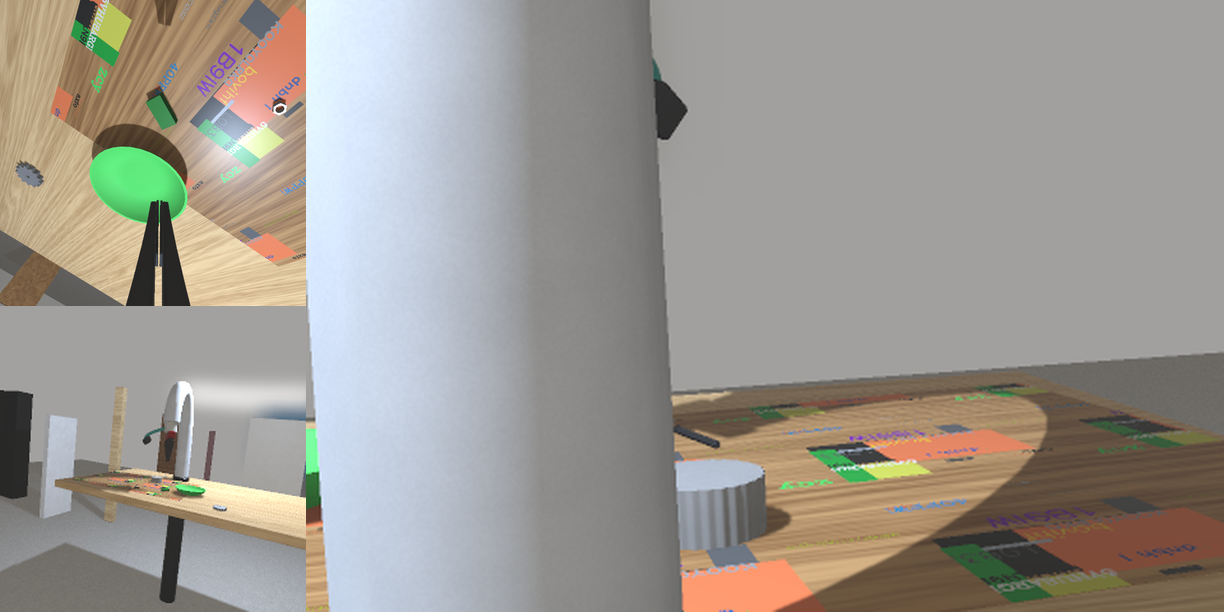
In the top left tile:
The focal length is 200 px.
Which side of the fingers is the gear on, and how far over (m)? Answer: Left by 0.213m.
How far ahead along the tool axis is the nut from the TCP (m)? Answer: About 0.095m.
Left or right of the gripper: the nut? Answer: Right.
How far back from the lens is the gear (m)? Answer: About 0.324m.
